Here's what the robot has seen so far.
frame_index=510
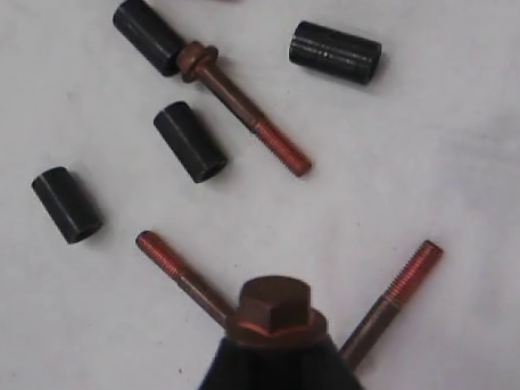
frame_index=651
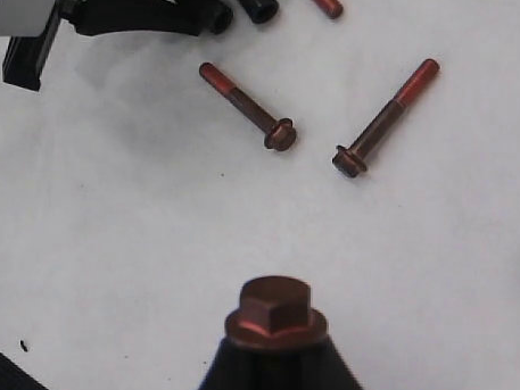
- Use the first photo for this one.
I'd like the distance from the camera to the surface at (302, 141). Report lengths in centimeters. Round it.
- 24 cm.
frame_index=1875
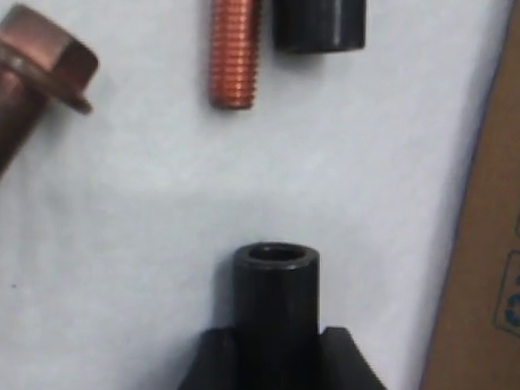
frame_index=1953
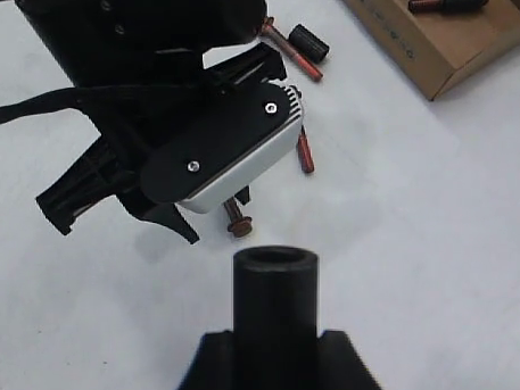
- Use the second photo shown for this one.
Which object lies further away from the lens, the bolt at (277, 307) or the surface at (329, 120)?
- I think the surface at (329, 120).
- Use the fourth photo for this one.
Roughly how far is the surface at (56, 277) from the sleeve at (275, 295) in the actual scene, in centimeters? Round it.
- Approximately 33 cm.
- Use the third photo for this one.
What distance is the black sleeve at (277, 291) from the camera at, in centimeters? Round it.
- 11 cm.
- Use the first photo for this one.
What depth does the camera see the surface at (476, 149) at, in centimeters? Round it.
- The camera is 22 cm from the surface at (476, 149).
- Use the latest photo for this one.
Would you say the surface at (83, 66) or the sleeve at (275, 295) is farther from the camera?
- Probably the surface at (83, 66).
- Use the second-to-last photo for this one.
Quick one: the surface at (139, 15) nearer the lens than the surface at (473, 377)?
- yes
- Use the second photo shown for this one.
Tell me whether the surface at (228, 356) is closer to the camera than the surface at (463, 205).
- yes
